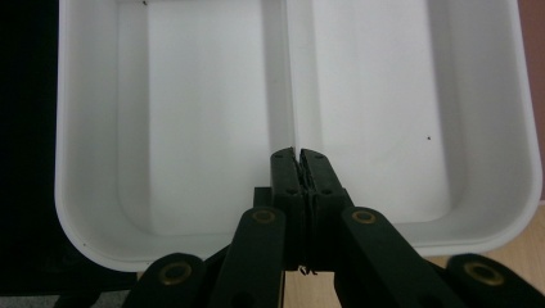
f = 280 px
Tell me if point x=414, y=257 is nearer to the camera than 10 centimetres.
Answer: yes
